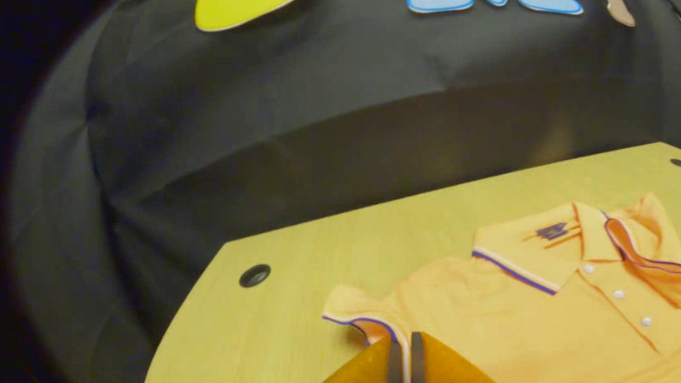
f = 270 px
Seen from the camera, point column 513, row 237 lies at a depth of 25.7 centimeters.
Of point column 231, row 363 and point column 621, row 163, the one in front from the camera's view is point column 231, row 363.
A string stretched from point column 186, row 120 to point column 385, row 67 would measure 43.3 centimeters.
